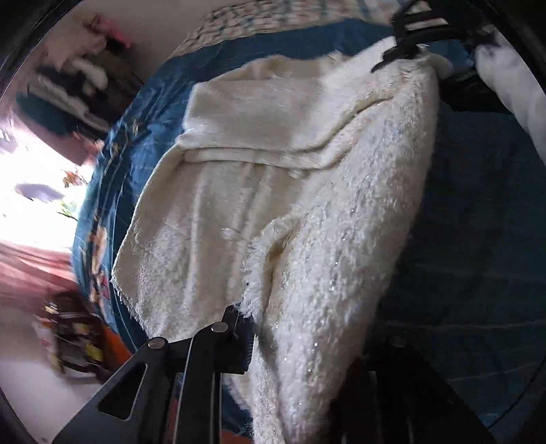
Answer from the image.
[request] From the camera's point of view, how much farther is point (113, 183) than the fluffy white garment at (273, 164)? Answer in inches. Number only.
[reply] 6.8
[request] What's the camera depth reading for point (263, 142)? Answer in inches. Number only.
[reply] 10.0
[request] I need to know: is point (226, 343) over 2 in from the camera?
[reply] Yes
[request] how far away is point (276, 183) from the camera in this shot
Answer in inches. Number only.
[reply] 9.5
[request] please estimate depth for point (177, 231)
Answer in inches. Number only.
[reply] 10.6
